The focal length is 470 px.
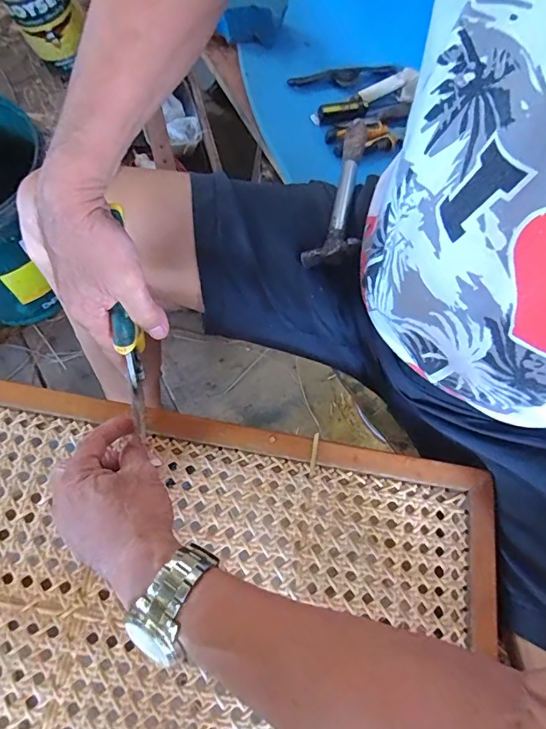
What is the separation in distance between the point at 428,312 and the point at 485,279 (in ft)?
0.180

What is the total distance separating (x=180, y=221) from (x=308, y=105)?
0.433m

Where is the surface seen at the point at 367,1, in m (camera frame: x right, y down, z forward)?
(0.162, -0.625, 0.808)

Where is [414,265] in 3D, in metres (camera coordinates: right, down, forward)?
(0.096, -0.067, 0.318)

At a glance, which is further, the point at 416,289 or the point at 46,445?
the point at 46,445

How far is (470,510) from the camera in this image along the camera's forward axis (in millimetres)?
421

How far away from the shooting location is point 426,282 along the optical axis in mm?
312

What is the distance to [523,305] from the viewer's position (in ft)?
0.867

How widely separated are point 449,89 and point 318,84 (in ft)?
1.956

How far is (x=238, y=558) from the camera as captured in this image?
1.282ft

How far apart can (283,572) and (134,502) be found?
5.81 inches

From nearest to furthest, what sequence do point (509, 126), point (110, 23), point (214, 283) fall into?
1. point (509, 126)
2. point (110, 23)
3. point (214, 283)

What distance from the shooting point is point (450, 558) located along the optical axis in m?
0.403

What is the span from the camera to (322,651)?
239mm

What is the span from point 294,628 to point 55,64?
1495 millimetres

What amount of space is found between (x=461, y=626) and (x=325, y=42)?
0.883 metres

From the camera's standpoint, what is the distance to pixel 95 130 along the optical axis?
1.059ft

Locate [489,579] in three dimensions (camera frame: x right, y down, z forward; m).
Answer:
(0.185, 0.184, 0.401)

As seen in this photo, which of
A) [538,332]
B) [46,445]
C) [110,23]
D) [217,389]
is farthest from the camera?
[217,389]

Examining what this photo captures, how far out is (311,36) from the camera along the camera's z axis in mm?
799

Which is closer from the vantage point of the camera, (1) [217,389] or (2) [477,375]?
(2) [477,375]

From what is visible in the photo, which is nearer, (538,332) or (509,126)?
(509,126)

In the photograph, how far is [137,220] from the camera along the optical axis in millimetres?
463
